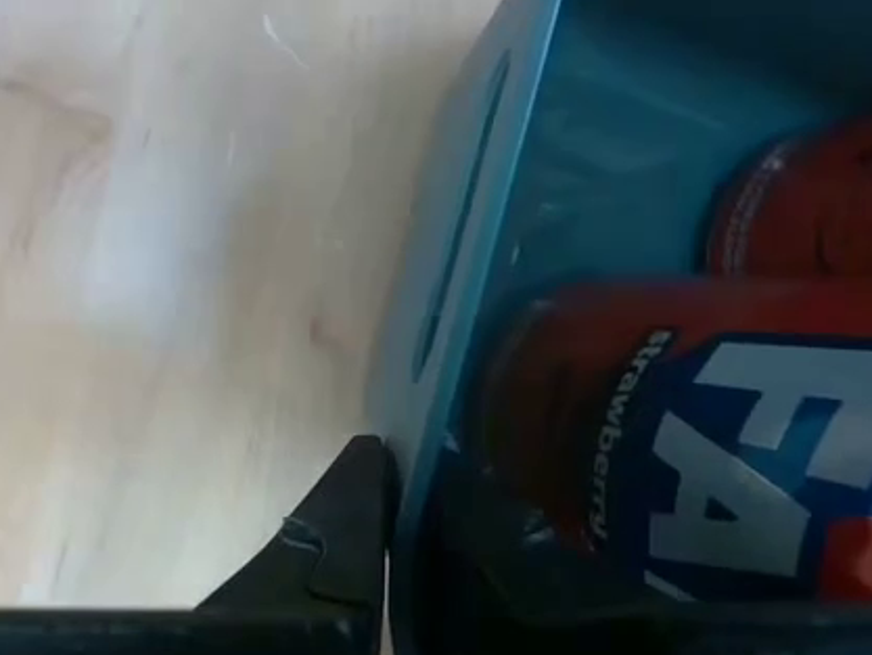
Q1. How far should you strafe to line up with the red can near <762, 473>?
A1. right 1.5 inches

Q2. From the camera, how far is the red can near <762, 473>?
A2. 3.1 inches

